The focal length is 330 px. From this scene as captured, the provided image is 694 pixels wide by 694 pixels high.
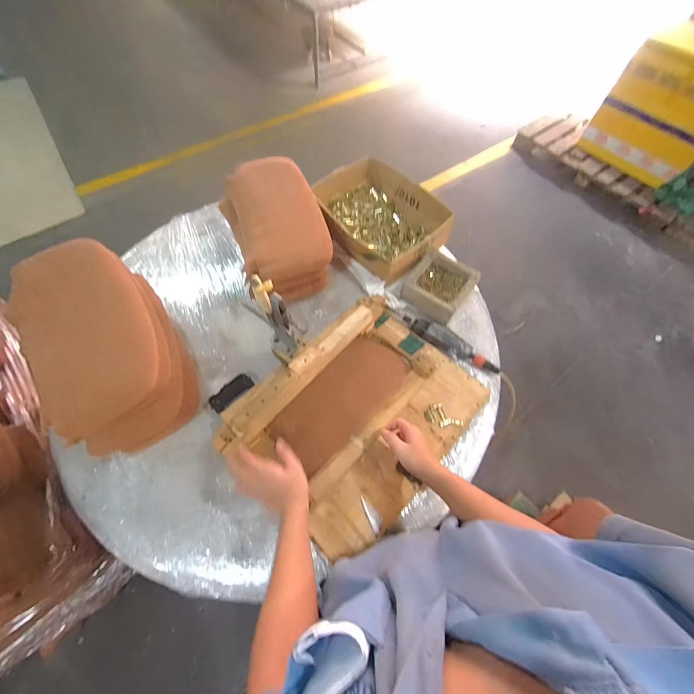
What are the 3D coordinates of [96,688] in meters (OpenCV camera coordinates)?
(-0.928, 1.264, 1.262)

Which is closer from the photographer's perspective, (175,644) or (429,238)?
(429,238)

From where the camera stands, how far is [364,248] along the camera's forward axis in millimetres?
933

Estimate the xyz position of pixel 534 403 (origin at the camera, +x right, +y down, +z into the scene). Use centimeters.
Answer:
(96.2, 28.7, 169.3)

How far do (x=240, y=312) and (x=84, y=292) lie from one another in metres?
0.367

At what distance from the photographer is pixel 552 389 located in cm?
168.5

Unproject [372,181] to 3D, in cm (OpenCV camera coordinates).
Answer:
(8.9, -58.1, 116.1)

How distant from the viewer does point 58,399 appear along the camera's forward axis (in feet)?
2.047

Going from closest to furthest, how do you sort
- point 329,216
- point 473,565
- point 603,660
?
point 603,660
point 473,565
point 329,216

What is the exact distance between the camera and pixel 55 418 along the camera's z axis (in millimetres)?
629

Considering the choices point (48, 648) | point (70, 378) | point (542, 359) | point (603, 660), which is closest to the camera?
point (603, 660)

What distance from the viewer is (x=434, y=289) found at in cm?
96.1

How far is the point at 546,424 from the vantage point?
165.3 cm

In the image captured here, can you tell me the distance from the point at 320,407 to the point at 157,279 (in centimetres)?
64.1

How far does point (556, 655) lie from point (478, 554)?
0.141m

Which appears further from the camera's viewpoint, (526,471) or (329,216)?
(526,471)

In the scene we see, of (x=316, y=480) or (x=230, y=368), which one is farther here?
(x=230, y=368)

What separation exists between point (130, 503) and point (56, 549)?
0.895ft

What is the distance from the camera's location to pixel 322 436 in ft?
2.409

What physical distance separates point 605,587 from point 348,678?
7.21 inches

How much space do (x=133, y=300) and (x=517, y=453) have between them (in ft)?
4.767

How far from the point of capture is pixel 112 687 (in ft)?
4.150

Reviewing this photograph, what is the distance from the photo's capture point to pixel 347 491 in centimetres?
73.1
